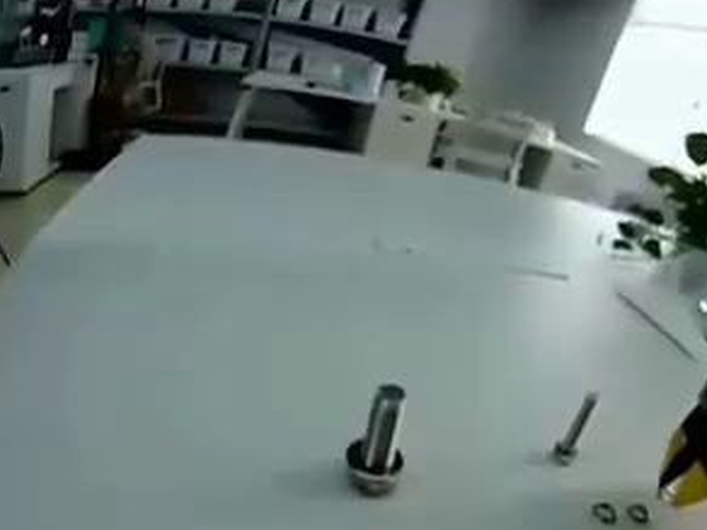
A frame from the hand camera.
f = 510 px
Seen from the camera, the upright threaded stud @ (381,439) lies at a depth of 27.9 centimetres.
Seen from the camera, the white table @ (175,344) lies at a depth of 40.0 centimetres.
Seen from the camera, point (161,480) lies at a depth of 27.3 centimetres.
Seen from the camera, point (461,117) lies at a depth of 309.6 centimetres.
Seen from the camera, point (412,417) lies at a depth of 36.4 centimetres.
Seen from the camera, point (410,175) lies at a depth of 113.5 centimetres.
